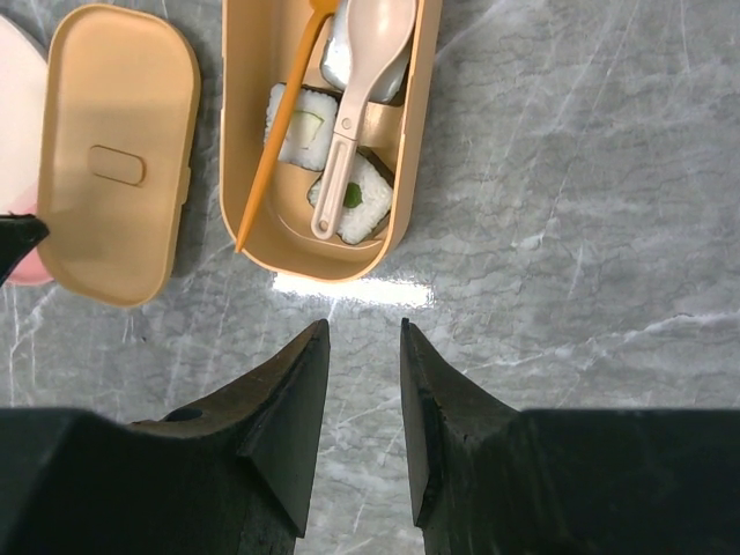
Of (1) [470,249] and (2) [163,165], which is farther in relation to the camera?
(2) [163,165]

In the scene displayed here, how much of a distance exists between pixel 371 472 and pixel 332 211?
7.72 inches

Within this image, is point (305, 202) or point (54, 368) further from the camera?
point (54, 368)

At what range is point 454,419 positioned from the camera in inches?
2.69

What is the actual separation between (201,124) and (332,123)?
109mm

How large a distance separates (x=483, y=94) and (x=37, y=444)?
24.0 cm

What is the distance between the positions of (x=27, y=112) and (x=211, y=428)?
1.260 feet

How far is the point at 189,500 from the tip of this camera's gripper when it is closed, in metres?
0.101

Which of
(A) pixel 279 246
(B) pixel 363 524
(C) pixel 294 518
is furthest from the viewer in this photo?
(B) pixel 363 524

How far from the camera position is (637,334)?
0.241 metres

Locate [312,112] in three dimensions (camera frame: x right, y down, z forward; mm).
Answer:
(-34, -84, 236)

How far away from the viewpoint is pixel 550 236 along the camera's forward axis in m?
0.242

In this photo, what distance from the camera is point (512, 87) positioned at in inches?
8.99

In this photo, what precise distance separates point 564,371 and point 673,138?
0.133 m

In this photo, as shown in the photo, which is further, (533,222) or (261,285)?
(261,285)

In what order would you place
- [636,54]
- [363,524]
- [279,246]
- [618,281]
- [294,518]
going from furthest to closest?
[363,524] > [279,246] > [618,281] > [636,54] > [294,518]

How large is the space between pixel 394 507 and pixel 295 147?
25.7 centimetres

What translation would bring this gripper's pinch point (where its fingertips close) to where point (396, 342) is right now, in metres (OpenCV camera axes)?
(0.016, 0.025, 0.141)

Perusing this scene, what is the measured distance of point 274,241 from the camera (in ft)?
0.899

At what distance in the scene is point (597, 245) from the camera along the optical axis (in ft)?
0.773

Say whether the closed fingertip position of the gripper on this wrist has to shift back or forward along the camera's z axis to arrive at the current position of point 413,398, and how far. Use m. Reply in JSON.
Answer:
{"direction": "back", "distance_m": 0.065}

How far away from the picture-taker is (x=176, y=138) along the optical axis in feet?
0.962

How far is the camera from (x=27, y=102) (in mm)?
327

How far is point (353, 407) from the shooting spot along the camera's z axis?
0.315 metres

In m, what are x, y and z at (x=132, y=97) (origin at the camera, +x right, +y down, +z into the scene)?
(-0.161, -0.116, 0.294)

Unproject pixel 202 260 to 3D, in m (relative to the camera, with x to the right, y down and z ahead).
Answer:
(-0.125, -0.010, 0.324)

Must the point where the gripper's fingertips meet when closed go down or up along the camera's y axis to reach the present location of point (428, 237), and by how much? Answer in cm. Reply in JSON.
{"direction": "up", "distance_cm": 4.0}
